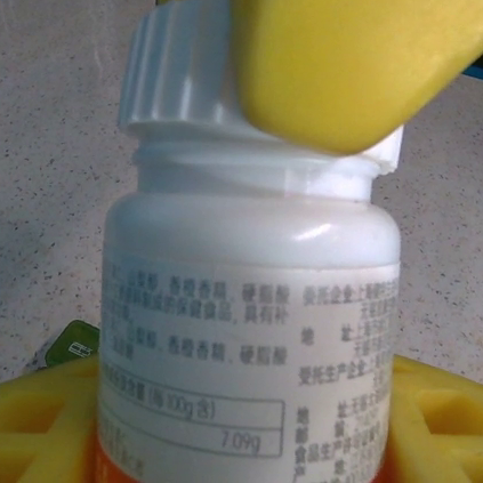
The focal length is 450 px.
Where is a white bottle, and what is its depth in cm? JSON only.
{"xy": [248, 278], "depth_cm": 4.7}
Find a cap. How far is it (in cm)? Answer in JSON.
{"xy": [178, 61], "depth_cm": 4.9}
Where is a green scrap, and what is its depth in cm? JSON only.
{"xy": [75, 344], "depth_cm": 23.6}
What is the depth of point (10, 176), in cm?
35.7
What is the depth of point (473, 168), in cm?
42.2
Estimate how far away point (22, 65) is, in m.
0.476
